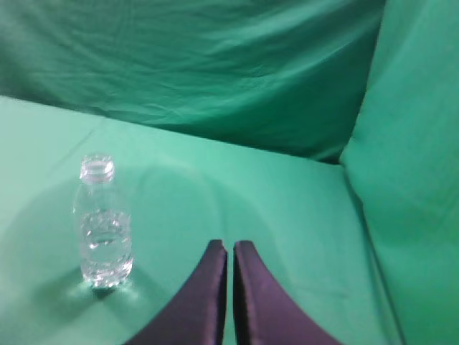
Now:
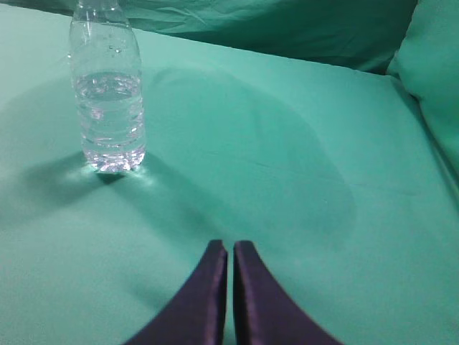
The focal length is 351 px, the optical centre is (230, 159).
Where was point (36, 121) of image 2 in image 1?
[40, 235]
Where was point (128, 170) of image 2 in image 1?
[117, 284]
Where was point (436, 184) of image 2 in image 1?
[365, 285]
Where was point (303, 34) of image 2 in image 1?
[267, 128]
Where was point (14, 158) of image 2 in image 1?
[24, 276]
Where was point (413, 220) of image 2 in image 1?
[343, 323]
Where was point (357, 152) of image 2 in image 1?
[305, 253]
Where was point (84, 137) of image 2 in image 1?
[83, 265]
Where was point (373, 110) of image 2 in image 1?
[322, 207]
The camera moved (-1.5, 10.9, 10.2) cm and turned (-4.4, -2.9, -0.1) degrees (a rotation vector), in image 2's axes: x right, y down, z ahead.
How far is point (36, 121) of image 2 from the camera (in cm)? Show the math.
Same point in image 1: (40, 235)
Lens distortion: small
Without the rotation = (40, 235) rotated by (4.4, 2.9, 0.1) degrees = (65, 205)
Shift in y = 205 - 121 = 84 px
Pixels from centre = 205 - 159 = 46 px
Depth = (focal length · move down - pixels from centre · move ahead) / shift = (351 · 10.9 - 46 · 10.2) / 84 = (3825.9 - 469.2) / 84 = 3356.7 / 84 = 40.0 cm
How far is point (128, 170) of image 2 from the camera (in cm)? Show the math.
Same point in image 1: (117, 284)
Lens distortion: small
Without the rotation = (117, 284) rotated by (4.4, 2.9, 0.1) degrees = (139, 253)
Shift in y = 253 - 170 = 83 px
Pixels from centre = 253 - 159 = 94 px
Depth = (focal length · move down - pixels from centre · move ahead) / shift = (351 · 10.9 - 94 · 10.2) / 83 = (3825.9 - 958.8) / 83 = 2867.1 / 83 = 34.5 cm
